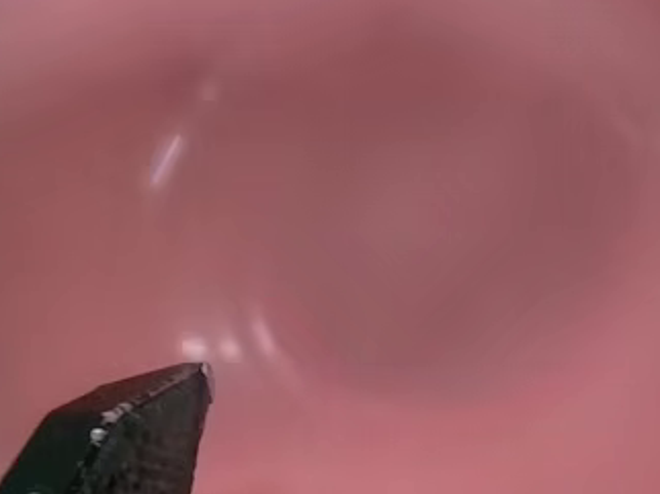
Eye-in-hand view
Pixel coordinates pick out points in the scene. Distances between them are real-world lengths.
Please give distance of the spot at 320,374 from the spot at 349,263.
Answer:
2 centimeters
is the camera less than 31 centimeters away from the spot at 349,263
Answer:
Yep
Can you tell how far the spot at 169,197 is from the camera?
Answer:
13 centimeters
